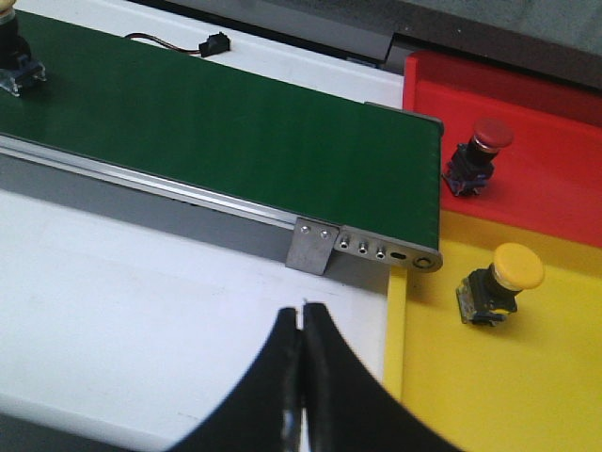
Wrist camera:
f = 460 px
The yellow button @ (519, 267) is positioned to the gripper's right.
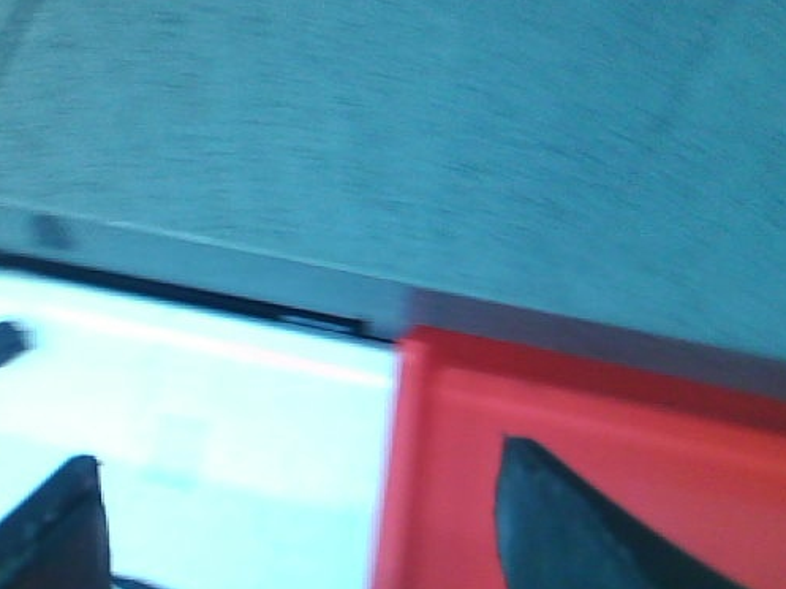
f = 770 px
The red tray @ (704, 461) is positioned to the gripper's right.
